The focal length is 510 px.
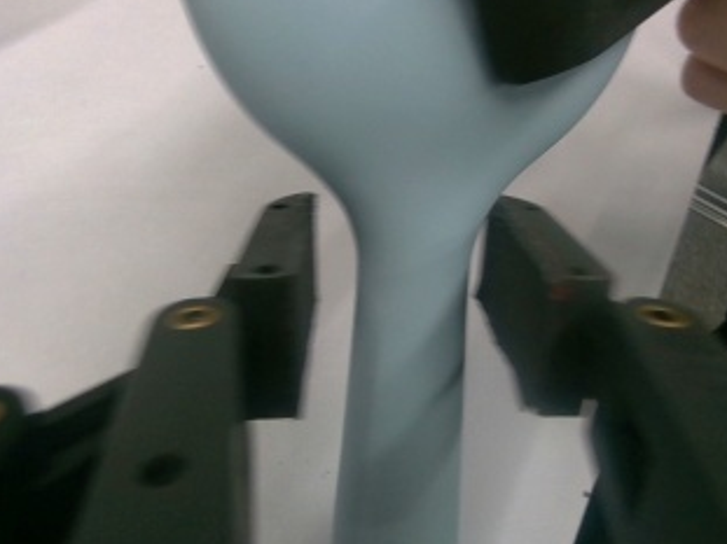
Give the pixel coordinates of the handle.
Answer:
(403, 374)

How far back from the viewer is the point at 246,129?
202 mm

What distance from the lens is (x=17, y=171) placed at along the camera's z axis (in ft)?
0.58

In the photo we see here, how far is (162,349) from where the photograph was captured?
70 mm

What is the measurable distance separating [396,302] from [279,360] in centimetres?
2.5

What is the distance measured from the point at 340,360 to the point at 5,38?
0.19 metres

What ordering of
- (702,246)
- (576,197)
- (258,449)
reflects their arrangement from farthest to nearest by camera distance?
1. (702,246)
2. (576,197)
3. (258,449)

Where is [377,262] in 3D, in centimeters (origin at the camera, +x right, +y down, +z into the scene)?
(0.3, -0.2, 9.5)

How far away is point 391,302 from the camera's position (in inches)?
3.77

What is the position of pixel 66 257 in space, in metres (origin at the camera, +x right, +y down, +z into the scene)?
(-0.096, -0.005, 0.165)

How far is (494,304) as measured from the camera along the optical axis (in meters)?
0.10

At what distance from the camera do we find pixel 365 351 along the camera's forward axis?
99 millimetres

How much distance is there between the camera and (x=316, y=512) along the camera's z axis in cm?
13.7

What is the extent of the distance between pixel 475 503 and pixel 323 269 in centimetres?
8.7

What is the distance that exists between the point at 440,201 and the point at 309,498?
0.306 feet

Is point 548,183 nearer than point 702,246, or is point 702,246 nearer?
point 548,183

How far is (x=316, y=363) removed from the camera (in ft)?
0.52

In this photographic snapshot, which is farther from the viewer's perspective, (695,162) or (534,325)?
(695,162)
